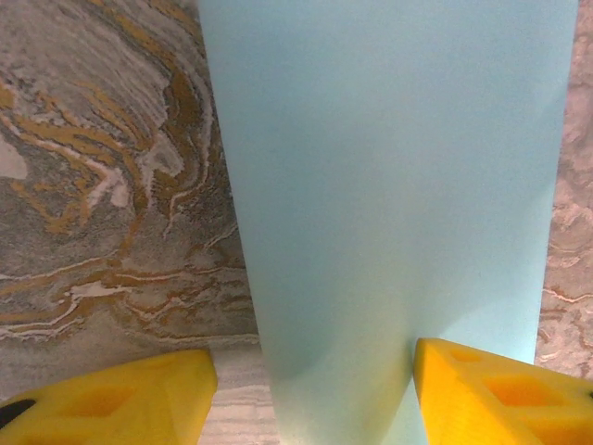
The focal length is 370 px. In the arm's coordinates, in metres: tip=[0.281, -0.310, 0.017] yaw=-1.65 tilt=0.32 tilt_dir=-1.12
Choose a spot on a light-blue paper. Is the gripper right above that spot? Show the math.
Light-blue paper: at (392, 127)
Where the gripper would land: (305, 357)
Error right in the image ≈ 0.020 m
Error up in the image ≈ 0.057 m
Image right, in the arm's axes = (cos(yaw), sin(yaw)) = (cos(-1.65), sin(-1.65)) = (-0.079, -0.997)
Image up, in the arm's axes = (-sin(yaw), cos(yaw)) = (0.997, -0.079)
Move = error right × image right + error up × image up = 0.020 × (-0.079, -0.997) + 0.057 × (0.997, -0.079) = (0.055, -0.024) m
Goal = tip + move = (0.281, -0.310) + (0.055, -0.024) = (0.336, -0.334) m
Length of the move = √(0.055² + (-0.024)²) = 0.060 m
Lined up (within 0.02 m)? 0.060 ≥ 0.02, so no
